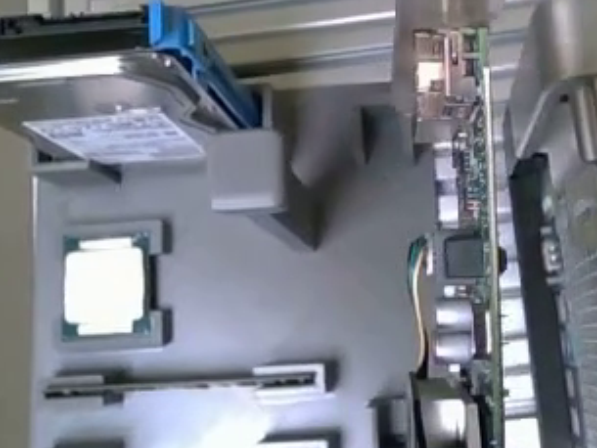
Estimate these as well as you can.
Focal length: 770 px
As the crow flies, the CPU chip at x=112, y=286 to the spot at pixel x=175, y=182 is 2.5 in.
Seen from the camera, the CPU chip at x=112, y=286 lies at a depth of 16.3 in.
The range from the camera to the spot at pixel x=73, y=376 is 16.5 in.
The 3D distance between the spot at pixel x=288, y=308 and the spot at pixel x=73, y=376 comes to 4.6 in.
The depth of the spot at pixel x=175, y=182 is 16.9 in.
